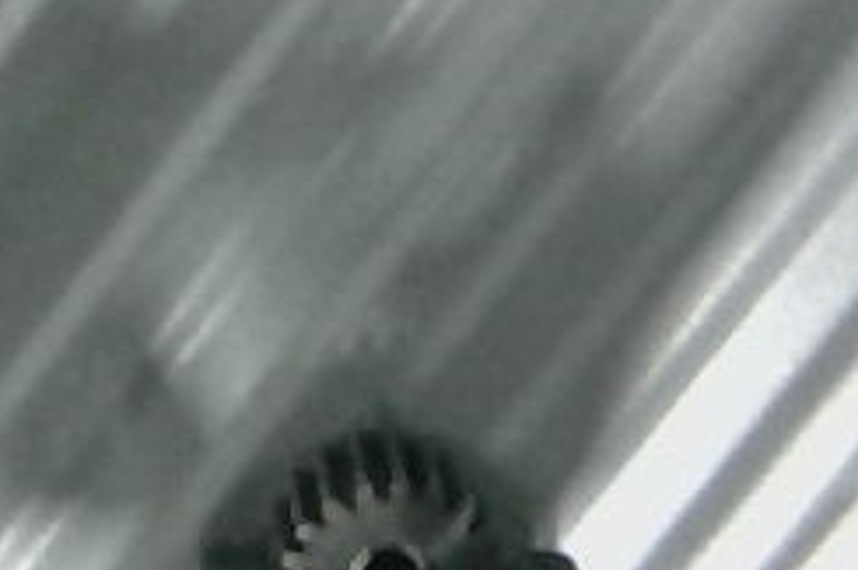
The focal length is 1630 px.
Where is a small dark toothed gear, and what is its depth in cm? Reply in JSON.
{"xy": [390, 557], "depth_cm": 15.0}
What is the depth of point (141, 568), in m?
0.15
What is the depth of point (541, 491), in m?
0.15
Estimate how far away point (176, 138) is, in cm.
14.9
